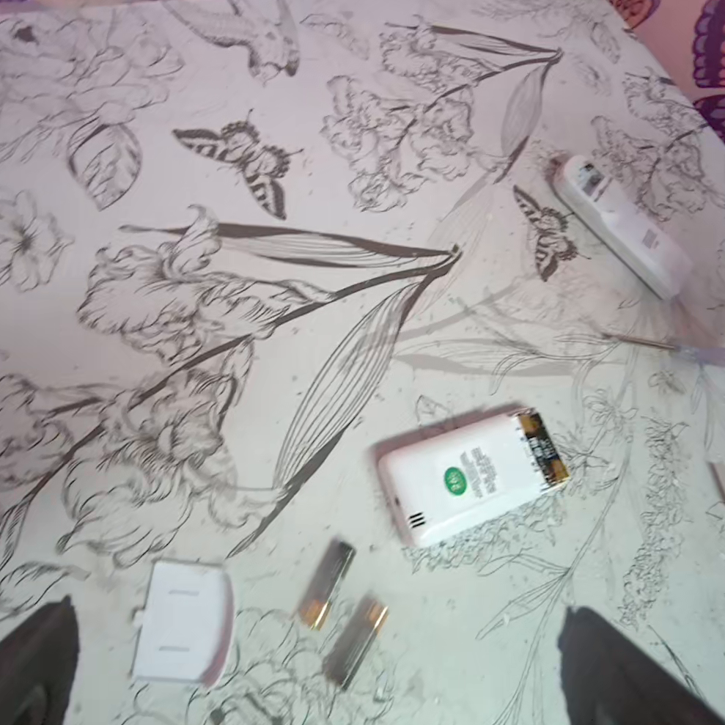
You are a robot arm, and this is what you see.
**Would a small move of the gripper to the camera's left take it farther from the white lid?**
no

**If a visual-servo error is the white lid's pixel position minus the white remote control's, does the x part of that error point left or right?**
left

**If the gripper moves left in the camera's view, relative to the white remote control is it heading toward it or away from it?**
away from it

